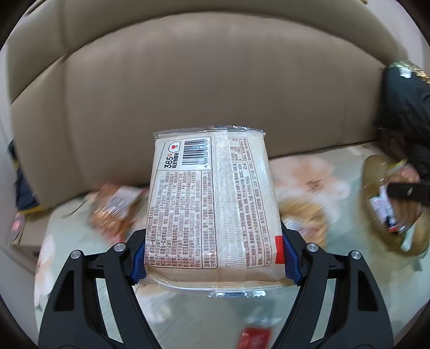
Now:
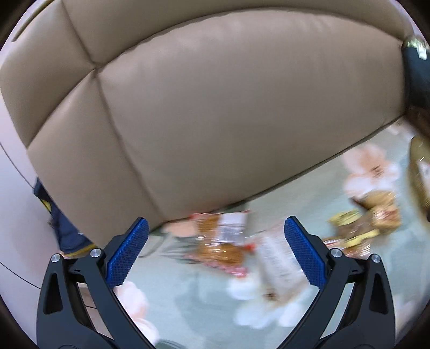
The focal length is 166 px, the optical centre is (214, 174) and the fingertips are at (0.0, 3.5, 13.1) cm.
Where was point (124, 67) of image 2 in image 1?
[82, 57]
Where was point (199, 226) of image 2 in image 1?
[102, 194]
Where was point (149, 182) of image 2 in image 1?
[79, 152]
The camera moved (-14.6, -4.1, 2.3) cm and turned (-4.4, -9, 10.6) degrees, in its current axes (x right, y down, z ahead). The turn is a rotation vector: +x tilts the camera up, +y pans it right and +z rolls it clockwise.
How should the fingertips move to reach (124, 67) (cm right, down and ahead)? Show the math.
In image 1: (82, 57)
Lens distortion: too large to triangulate
Depth by eye: about 20.0 cm
Right of the camera: about -14.7 cm
Down from the camera: about -17.4 cm
Offset = (right, down, depth) - fingertips = (-14.7, -17.4, 20.0) - (0.0, 3.5, 13.1) = (-14.7, -20.9, 6.9) cm
Between the fingers? no
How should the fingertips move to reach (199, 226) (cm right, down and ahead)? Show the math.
In image 1: (102, 194)
Lens distortion: too large to triangulate
Depth by eye: about 29.7 cm
Right of the camera: about -2.7 cm
Down from the camera: about 9.7 cm
Offset = (right, down, depth) - fingertips = (-2.7, 9.7, 29.7) - (0.0, 3.5, 13.1) = (-2.7, 6.2, 16.6) cm
Between the fingers? no
